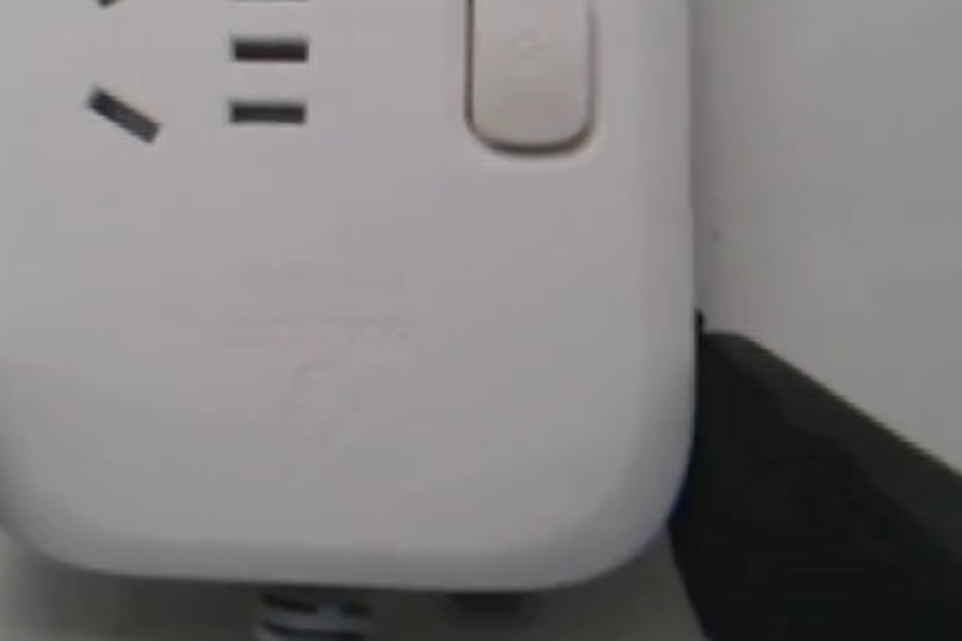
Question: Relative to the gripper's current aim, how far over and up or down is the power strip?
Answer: Adjust 0.1cm left and 3.0cm up.

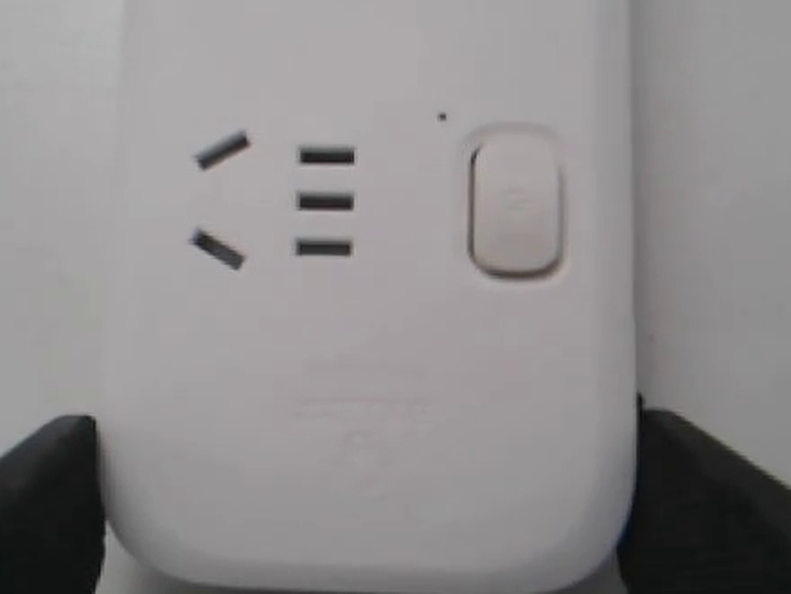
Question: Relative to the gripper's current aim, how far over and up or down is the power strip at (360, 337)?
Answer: Adjust 0.1cm left and 2.5cm up.

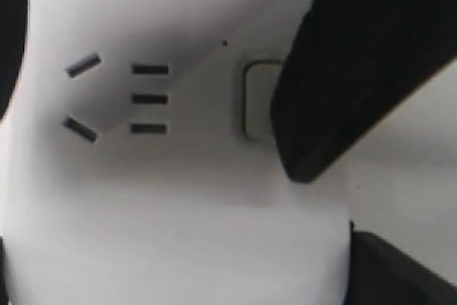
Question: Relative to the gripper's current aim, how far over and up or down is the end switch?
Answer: Adjust 1.5cm right and 4.0cm up.

